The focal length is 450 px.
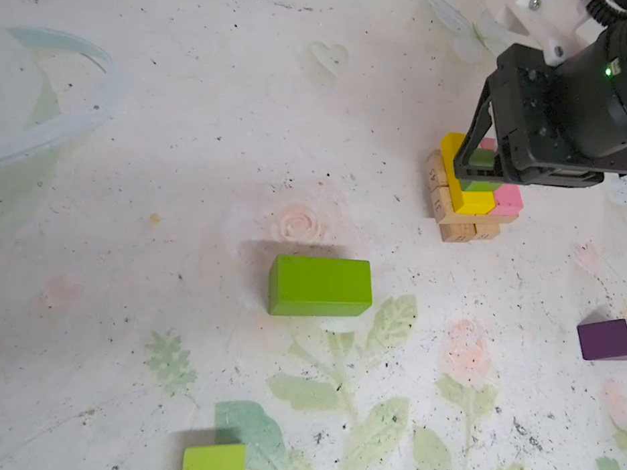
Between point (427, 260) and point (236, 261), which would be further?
point (427, 260)

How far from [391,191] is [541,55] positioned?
155mm

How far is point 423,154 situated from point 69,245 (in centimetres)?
25.7

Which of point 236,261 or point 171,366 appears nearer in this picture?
point 171,366

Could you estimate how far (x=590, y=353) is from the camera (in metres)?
0.348

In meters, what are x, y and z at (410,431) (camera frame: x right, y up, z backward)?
(0.067, -0.124, -0.295)

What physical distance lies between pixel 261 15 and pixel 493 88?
0.219 meters

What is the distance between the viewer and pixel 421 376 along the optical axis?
311mm

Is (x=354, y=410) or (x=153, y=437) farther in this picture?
(x=354, y=410)

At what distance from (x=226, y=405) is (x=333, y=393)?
2.51 inches

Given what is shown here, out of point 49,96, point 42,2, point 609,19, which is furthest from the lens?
point 42,2

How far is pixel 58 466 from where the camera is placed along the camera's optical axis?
25.4 centimetres

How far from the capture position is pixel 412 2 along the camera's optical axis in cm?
45.7

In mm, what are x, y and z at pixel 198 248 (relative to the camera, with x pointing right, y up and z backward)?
(-67, -8, -310)

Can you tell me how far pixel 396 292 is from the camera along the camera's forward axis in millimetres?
331

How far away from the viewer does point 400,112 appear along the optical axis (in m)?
0.397

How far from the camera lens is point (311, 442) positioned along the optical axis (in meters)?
0.281

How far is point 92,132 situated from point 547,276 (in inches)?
14.15

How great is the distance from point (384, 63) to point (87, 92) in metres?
0.229

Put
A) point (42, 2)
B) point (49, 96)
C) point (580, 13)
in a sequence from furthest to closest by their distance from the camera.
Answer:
point (42, 2) > point (49, 96) > point (580, 13)

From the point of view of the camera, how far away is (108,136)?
1.061ft

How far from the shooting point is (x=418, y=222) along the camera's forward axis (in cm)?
35.8

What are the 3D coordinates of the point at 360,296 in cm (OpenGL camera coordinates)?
(3.3, -3.7, -29.0)
